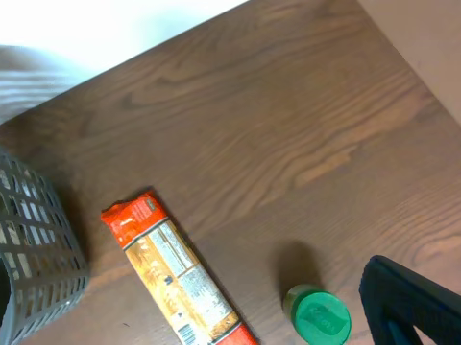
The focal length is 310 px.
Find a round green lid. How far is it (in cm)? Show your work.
Location: (322, 317)
Endpoints: (293, 318), (350, 318)
Size in the image = 350 - 293 = 57 px
Physical size ≈ 6.6 cm
Distance = focal length * physical size / size in the image = 310 * 6.6 / 57 = 35.9 cm
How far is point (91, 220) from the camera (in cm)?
51.7
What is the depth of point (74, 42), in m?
0.493
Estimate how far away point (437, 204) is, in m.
0.464
